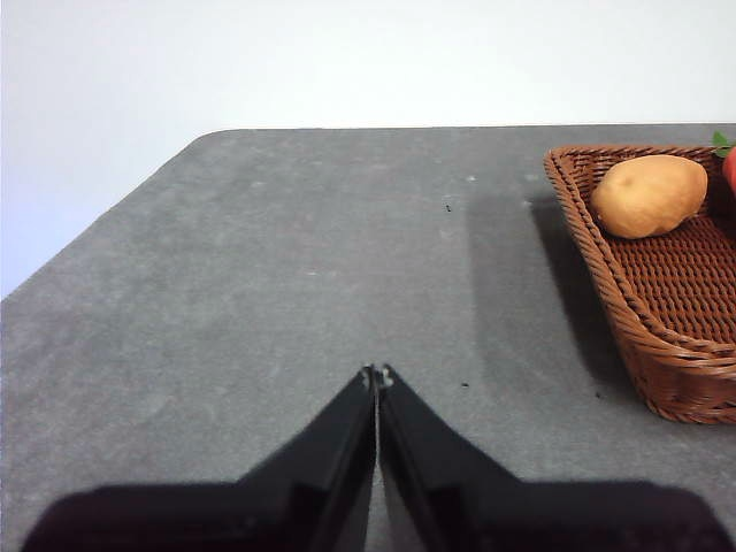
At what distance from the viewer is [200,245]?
45.3 cm

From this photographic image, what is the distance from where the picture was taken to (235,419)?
28.2 cm

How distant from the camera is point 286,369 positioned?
0.314 m

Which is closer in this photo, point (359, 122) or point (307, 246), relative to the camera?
point (307, 246)

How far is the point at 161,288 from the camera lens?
39.6cm

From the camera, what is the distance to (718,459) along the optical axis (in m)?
0.251

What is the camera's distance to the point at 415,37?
67.0cm

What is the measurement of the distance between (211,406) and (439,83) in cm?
54.9

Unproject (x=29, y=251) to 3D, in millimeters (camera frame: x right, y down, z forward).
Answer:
(-561, -41, 848)

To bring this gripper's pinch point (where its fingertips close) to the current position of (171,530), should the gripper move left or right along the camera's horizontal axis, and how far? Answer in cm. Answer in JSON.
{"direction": "left", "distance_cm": 2.0}

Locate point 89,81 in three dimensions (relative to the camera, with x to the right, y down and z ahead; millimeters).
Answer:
(-401, -274, 733)

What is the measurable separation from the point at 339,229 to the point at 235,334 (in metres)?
0.159

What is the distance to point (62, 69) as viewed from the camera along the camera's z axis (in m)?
0.729

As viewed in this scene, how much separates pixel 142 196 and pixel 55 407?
0.326 meters

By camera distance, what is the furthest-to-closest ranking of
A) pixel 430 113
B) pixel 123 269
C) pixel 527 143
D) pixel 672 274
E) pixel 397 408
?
pixel 430 113 → pixel 527 143 → pixel 123 269 → pixel 672 274 → pixel 397 408

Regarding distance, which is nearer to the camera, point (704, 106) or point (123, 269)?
point (123, 269)

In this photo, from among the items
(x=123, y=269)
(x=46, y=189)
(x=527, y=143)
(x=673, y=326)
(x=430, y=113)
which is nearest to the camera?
(x=673, y=326)

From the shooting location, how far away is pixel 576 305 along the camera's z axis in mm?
356

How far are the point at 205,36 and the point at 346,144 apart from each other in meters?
0.235

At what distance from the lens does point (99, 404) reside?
11.66 inches

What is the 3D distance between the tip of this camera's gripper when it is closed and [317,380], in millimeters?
180

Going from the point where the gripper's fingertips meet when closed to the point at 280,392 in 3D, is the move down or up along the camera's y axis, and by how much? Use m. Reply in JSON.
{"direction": "down", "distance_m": 0.039}

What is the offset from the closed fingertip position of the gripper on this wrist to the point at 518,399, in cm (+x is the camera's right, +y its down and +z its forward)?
(7.8, 4.1, 15.5)

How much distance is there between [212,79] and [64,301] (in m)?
0.438

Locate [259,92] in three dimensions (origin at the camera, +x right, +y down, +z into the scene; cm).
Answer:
(-16.0, -25.2, 71.7)

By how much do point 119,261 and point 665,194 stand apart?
432 mm

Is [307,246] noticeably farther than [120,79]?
No
